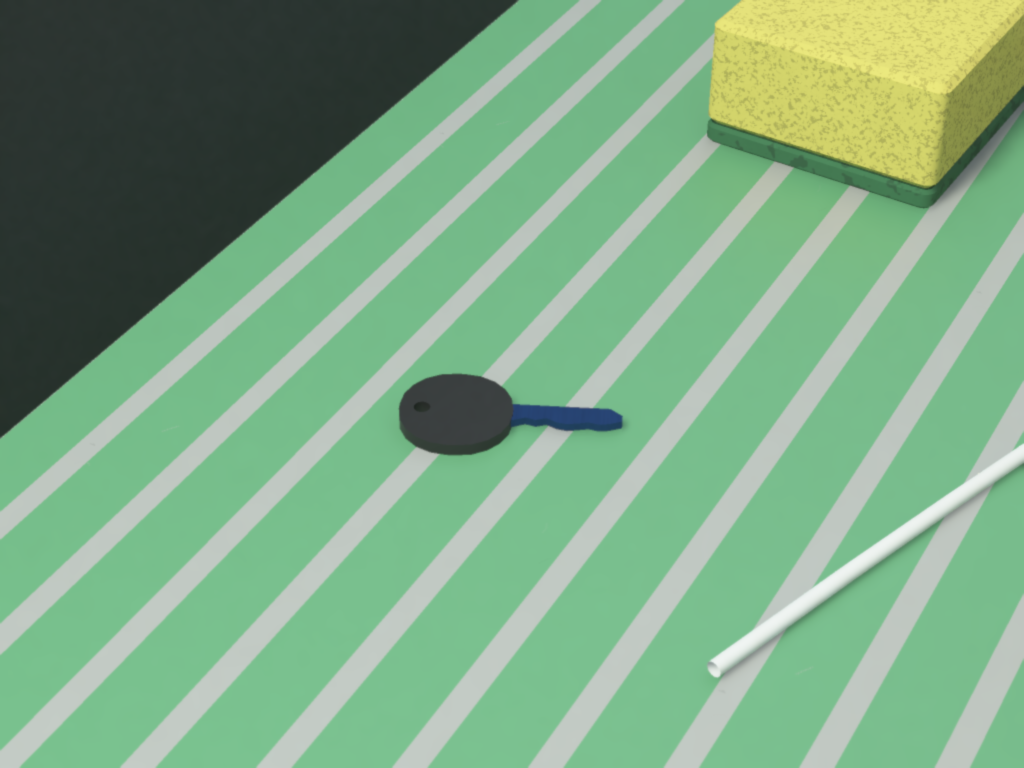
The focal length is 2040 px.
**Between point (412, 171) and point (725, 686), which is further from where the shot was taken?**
point (412, 171)

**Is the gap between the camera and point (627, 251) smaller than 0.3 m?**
no

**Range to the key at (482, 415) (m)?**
~0.484 m

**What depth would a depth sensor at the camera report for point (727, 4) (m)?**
~0.656 m

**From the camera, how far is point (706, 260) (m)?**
~0.541 m

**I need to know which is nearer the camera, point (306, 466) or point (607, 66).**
point (306, 466)

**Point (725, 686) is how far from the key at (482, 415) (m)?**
~0.099 m

